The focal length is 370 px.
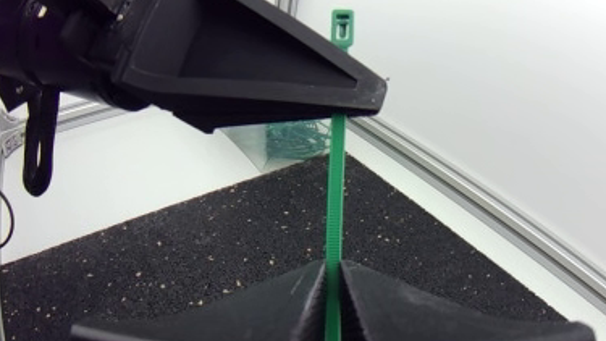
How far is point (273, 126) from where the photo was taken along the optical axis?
54.8 centimetres

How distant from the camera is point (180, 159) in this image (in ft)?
1.98

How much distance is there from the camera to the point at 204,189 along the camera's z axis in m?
0.54

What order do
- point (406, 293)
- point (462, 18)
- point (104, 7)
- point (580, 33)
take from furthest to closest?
point (462, 18) > point (580, 33) > point (104, 7) > point (406, 293)

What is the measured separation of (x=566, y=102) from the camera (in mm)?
421

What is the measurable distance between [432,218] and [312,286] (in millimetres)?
484

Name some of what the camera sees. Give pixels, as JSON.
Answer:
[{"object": "transparent bin", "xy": [275, 143]}]

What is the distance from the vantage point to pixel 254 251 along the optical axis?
44.0cm

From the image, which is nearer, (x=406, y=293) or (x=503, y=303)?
(x=406, y=293)

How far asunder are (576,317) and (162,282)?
547 millimetres

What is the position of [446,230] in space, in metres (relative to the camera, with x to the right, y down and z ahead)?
(0.208, 0.088, 0.501)

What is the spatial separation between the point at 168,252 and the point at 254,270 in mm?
109

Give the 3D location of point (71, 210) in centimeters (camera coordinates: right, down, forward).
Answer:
(-34.5, 5.8, 46.7)

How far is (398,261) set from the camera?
447 millimetres

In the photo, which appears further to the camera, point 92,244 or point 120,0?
point 92,244

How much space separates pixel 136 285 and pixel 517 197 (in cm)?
56.9

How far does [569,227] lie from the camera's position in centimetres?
45.9

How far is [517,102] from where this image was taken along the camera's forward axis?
488 millimetres
